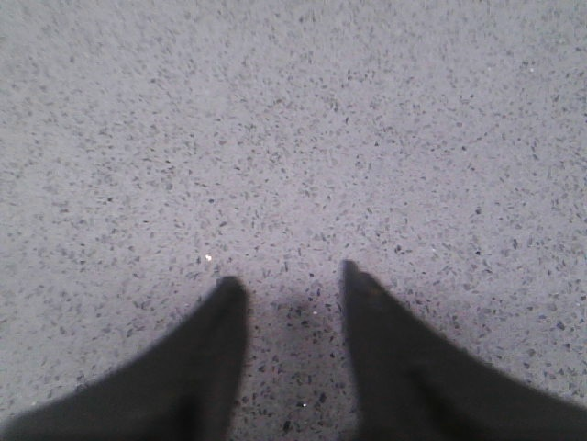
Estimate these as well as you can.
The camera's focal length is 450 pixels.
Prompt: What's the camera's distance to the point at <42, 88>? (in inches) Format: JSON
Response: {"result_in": 9.5}

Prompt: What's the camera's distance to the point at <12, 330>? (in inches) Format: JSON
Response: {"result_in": 7.4}

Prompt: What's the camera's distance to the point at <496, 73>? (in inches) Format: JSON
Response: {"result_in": 9.1}

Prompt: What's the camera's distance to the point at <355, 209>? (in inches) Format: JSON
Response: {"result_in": 7.9}

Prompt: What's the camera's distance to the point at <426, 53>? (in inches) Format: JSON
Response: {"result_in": 9.4}

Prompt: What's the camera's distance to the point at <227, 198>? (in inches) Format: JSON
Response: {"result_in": 8.2}

